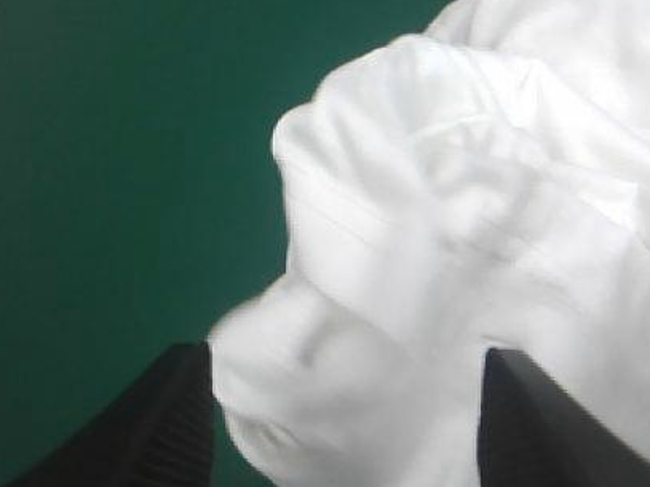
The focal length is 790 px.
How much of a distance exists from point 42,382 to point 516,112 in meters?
0.24

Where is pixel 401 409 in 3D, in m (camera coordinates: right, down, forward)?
(0.022, 0.048, 0.230)

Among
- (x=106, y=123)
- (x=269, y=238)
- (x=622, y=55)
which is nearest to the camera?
(x=622, y=55)

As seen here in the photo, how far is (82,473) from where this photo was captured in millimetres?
84

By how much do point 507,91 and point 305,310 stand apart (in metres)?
0.09

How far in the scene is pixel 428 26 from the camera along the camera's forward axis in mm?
271

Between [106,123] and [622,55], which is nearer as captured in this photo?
[622,55]

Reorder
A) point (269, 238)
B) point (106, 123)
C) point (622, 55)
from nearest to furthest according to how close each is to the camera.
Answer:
point (622, 55) < point (269, 238) < point (106, 123)

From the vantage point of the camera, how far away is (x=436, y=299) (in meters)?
0.23

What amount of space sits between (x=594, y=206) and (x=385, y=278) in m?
0.06

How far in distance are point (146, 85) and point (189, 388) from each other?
275 millimetres

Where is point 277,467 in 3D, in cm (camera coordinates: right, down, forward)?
(-1.5, 6.9, 25.0)

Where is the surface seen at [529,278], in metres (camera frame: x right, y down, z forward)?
(0.055, 0.009, 0.213)

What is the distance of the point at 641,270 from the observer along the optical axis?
0.20 metres

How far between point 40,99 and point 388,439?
272 mm

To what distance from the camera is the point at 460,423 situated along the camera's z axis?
8.73 inches

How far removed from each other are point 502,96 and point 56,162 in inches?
9.46

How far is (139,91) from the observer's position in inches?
14.13

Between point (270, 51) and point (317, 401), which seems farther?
point (270, 51)

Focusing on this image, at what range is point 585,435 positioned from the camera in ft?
0.30

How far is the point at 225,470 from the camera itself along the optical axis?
11.13 inches

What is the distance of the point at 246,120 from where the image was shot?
314 millimetres

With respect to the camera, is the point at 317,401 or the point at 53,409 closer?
the point at 317,401
